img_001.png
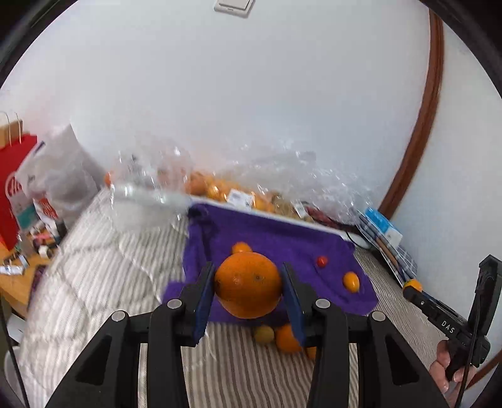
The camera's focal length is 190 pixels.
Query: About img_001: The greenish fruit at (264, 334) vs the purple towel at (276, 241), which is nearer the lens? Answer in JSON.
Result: {"estimate": "greenish fruit"}
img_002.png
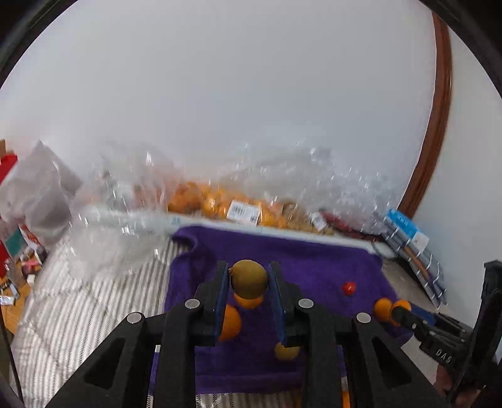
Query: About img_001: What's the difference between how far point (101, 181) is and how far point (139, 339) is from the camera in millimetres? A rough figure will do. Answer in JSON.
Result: {"estimate_mm": 380}
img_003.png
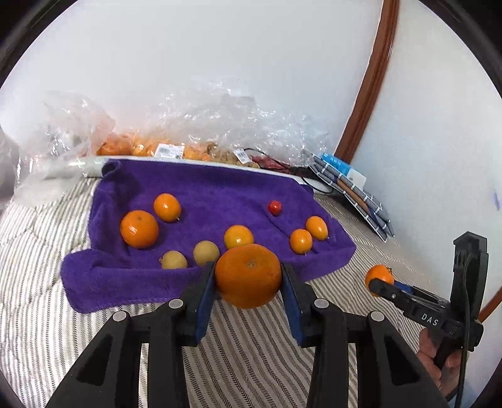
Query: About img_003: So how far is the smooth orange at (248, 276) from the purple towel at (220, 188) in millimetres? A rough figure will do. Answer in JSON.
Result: {"estimate_mm": 242}
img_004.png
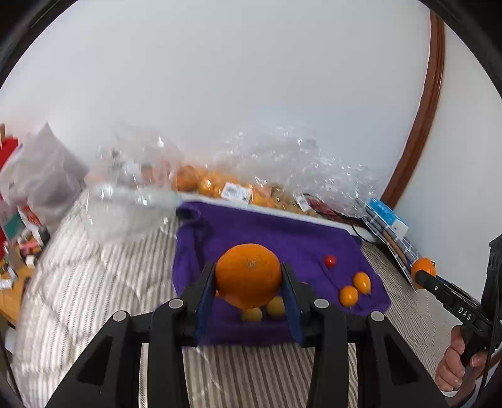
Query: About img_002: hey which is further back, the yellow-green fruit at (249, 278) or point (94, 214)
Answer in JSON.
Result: {"estimate": "point (94, 214)"}
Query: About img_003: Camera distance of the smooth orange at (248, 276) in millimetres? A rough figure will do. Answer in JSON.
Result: {"estimate_mm": 100}
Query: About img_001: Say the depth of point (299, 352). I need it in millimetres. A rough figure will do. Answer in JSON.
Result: {"estimate_mm": 204}
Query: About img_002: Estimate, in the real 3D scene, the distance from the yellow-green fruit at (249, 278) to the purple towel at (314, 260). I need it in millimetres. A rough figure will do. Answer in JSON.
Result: {"estimate_mm": 235}
